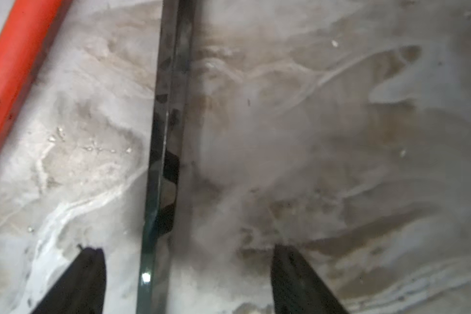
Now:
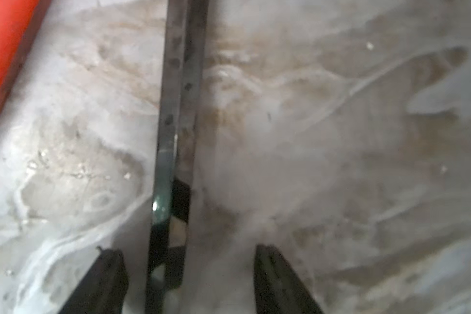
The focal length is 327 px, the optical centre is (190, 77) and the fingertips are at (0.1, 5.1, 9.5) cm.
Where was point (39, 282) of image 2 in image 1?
[54, 239]
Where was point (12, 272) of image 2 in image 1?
[33, 229]
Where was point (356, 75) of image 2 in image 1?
[323, 69]
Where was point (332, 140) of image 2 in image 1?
[303, 124]
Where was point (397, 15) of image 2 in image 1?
[358, 18]
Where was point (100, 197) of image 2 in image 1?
[106, 168]
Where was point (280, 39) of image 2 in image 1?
[257, 37]
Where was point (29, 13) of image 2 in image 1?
[53, 13]
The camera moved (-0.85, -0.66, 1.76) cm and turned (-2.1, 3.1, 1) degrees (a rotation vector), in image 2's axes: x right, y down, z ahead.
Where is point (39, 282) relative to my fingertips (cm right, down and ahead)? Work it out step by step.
Match in image 1: (54, 239)
Lens distortion: small
With the camera's turn undone = (54, 239) rotated by (2.1, -3.1, -1) degrees = (38, 230)
Disparity in y = 230 - 282 = -52 px
Pixels from centre = 230 - 77 = 153 px
Depth = (focal length × move down - pixels from centre × move ahead) / disparity = (327 × (-0.66) - 153 × 1.76) / (-52) = (-215.82 - 269.28) / (-52) = -485.1 / (-52) = 9.3 cm
Right of the camera ≈ -4.3 cm
Down from the camera ≈ 5.5 cm
From the fingertips = (right, down, depth) - fingertips = (-4.3, 5.5, 9.3) - (0.1, 5.1, 9.5) = (-4.4, 0.4, -0.2) cm
Would the fingertips close on that exact spot? maybe
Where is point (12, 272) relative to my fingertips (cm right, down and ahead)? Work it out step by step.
Match in image 1: (33, 229)
Lens distortion: small
With the camera's turn undone = (33, 229) rotated by (2.1, -3.1, -1) degrees = (16, 221)
Disparity in y = 221 - 272 = -51 px
Pixels from centre = 221 - 77 = 144 px
Depth = (focal length × move down - pixels from centre × move ahead) / disparity = (327 × (-0.66) - 144 × 1.76) / (-51) = (-215.82 - 253.44) / (-51) = -469.26 / (-51) = 9.2 cm
Right of the camera ≈ -5.0 cm
Down from the camera ≈ 5.1 cm
From the fingertips = (right, down, depth) - fingertips = (-5.0, 5.1, 9.2) - (0.1, 5.1, 9.5) = (-5.1, 0.0, -0.3) cm
Would the fingertips close on that exact spot? no
